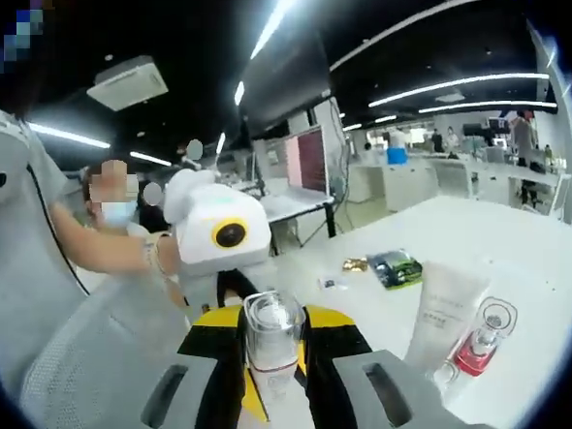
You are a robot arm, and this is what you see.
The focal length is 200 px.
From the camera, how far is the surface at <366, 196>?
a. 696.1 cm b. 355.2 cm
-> b
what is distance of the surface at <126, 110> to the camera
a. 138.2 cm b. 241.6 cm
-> b
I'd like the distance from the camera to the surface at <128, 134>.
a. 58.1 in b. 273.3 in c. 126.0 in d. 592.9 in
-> c
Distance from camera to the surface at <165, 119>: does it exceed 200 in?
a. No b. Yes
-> a
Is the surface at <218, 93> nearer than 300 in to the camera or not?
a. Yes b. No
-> a
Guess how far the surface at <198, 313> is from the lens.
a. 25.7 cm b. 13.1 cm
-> b
